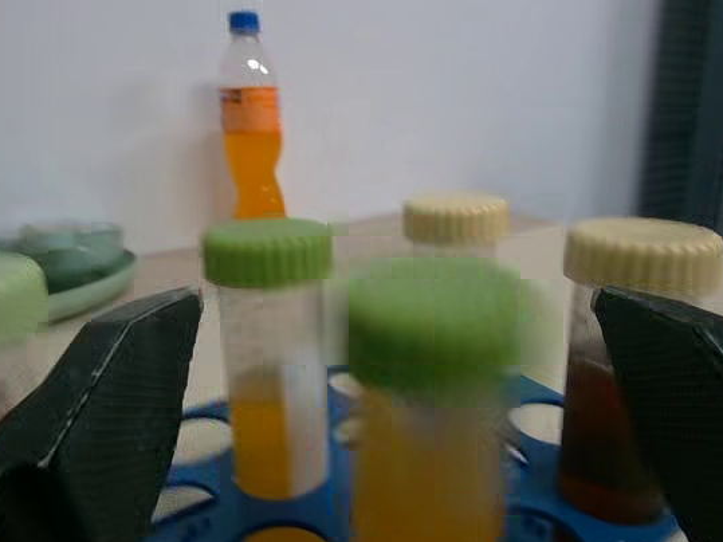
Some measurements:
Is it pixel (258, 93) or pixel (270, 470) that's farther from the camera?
pixel (258, 93)
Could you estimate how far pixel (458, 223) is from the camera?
~17.6 centimeters
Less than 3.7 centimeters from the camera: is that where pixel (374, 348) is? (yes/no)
no
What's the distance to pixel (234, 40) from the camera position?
~53.4 centimeters
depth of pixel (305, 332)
~14.5 centimeters
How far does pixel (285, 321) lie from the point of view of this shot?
~14.1 centimeters
